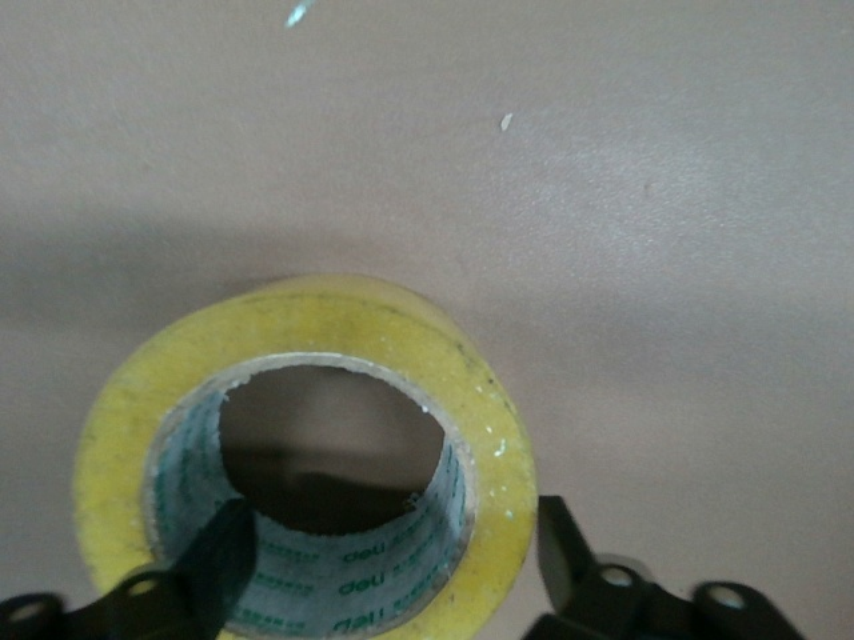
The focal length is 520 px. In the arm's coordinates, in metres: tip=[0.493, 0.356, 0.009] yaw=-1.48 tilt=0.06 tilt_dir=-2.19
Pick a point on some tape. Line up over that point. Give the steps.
Tape: pixel (429, 574)
Where the gripper would land: (396, 497)
Error right in the picture ≈ 0.010 m
Error up in the picture ≈ -0.006 m
Picture right, in the arm's axes = (cos(yaw), sin(yaw)) = (cos(-1.48), sin(-1.48)) = (0.091, -0.996)
Picture up, in the arm's axes = (-sin(yaw), cos(yaw)) = (0.996, 0.091)
Move = error right × picture right + error up × picture up = 0.010 × (0.091, -0.996) + (-0.006) × (0.996, 0.091) = (-0.005, -0.011) m
Target = tip + move = (0.493, 0.356) + (-0.005, -0.011) = (0.488, 0.345) m
Distance to move = √((-0.005)² + (-0.011)²) = 0.012 m
Lined up before moving (within 0.02 m)? 0.012 < 0.02, so yes
